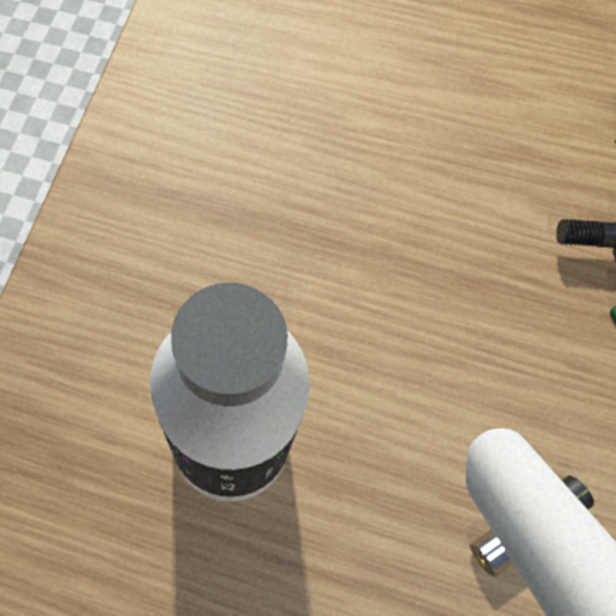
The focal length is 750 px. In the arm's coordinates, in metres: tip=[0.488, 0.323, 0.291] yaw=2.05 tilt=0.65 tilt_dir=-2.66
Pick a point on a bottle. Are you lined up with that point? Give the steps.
Bottle: at (229, 388)
Going straight down, the gripper lands at: (229, 554)
Gap right in the picture ≈ 0.002 m
Gap up in the picture ≈ 0.032 m
Picture right, in the arm's axes = (cos(yaw), sin(yaw)) = (cos(2.05), sin(2.05)) = (-0.461, 0.887)
Picture up, in the arm's axes = (-sin(yaw), cos(yaw)) = (-0.887, -0.461)
Move = gap right · picture right + gap up · picture up = 0.002 · (-0.461, 0.887) + 0.032 · (-0.887, -0.461) = (-0.029, -0.013) m
New position = tip + move = (0.488, 0.323) + (-0.029, -0.013) = (0.459, 0.310) m
Distance to move = √((-0.029)² + (-0.013)²) = 0.032 m
Lined up (within 0.02 m)? 0.032 ≥ 0.02, so no
